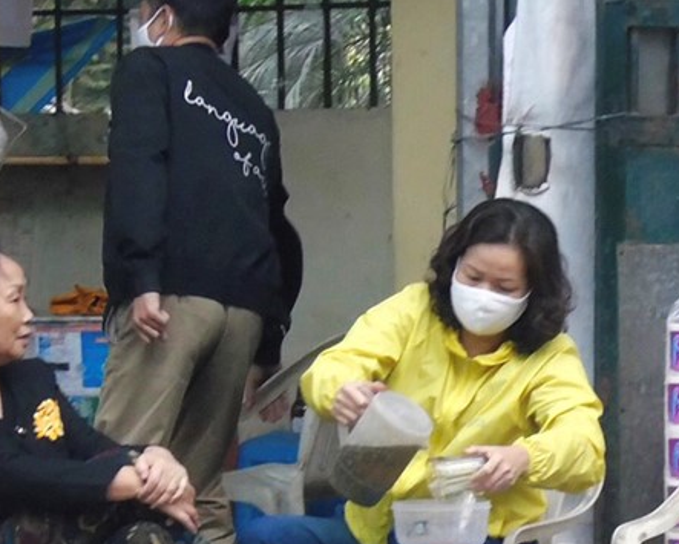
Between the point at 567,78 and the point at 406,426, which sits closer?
the point at 406,426

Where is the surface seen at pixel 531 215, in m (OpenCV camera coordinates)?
(0.42, -0.12, 11.03)

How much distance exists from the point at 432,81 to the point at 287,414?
1.12 m

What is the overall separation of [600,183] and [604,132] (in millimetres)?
145

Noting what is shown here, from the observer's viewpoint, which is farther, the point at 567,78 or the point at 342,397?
the point at 567,78

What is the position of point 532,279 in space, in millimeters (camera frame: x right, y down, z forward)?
(417, 17, 10906)

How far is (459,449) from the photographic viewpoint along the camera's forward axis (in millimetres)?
10940

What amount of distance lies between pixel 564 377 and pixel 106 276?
2.32 meters

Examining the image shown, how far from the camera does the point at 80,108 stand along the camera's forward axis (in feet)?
59.5

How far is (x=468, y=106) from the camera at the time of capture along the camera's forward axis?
13.7m

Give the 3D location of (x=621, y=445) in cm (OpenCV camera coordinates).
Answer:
(74, 45, 1318)

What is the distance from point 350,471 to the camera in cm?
1049

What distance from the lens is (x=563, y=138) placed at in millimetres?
13215

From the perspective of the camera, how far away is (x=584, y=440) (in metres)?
10.6

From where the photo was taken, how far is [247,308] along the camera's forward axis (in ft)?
43.2

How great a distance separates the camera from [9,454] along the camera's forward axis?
10.2 metres

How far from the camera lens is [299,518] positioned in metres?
11.0

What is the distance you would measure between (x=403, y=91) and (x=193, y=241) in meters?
2.53

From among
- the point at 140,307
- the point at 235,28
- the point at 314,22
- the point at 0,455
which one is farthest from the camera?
the point at 314,22

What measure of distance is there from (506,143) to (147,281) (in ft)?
4.04

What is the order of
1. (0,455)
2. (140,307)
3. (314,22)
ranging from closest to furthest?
(0,455)
(140,307)
(314,22)

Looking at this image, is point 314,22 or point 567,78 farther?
point 314,22

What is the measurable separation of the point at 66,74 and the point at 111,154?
445 cm
